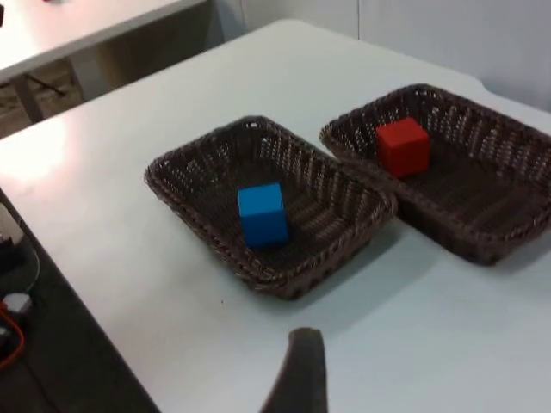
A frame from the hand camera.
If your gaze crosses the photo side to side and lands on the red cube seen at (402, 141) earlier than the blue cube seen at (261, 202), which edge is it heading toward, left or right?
left

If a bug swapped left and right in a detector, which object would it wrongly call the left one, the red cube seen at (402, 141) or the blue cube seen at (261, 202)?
the red cube

